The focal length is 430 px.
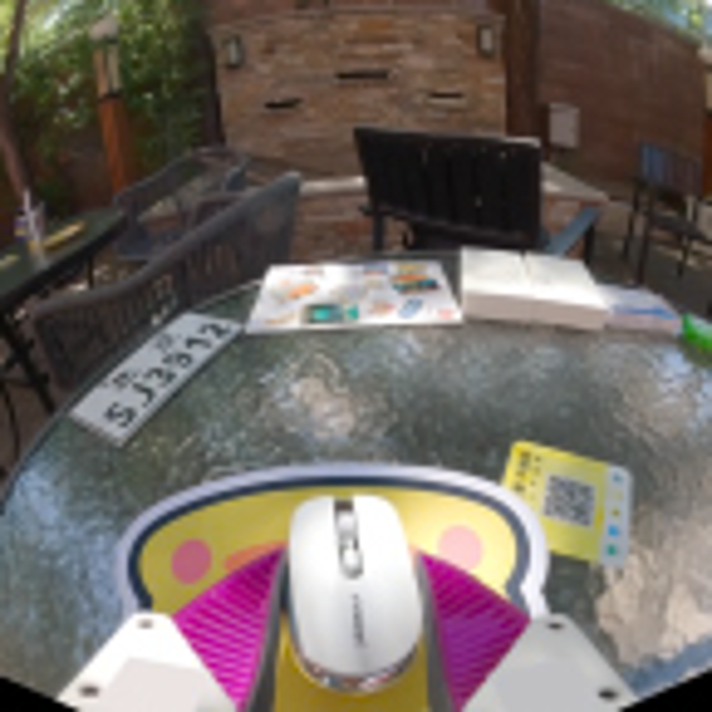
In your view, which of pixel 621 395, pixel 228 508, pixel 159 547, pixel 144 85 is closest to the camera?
pixel 159 547

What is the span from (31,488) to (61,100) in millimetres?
4114

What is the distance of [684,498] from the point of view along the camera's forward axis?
0.218m

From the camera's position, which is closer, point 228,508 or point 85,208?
point 228,508

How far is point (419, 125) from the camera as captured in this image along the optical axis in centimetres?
351.3

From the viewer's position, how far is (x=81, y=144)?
287.8cm

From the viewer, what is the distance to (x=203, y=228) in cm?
61.3

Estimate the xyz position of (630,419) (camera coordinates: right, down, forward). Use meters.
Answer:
(0.216, 0.045, 0.284)

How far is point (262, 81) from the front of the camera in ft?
10.633

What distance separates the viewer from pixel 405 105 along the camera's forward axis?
11.164 ft

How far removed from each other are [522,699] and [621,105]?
5203mm

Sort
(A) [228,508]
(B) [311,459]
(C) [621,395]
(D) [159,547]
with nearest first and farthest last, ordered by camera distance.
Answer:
(D) [159,547]
(A) [228,508]
(B) [311,459]
(C) [621,395]

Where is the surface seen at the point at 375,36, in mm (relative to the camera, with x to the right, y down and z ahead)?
(185, -2865, 3013)

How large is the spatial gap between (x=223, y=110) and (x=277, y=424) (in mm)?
4037

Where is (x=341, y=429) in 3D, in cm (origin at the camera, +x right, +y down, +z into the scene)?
(-1.0, 5.1, 29.6)

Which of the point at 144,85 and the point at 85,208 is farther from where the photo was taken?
the point at 85,208

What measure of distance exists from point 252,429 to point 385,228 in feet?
3.159

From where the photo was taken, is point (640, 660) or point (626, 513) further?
point (626, 513)

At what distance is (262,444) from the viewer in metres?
0.288

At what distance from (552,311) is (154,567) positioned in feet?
1.297

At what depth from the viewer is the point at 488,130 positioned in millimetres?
3502

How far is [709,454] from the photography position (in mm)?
245

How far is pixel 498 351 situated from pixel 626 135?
493.8 cm
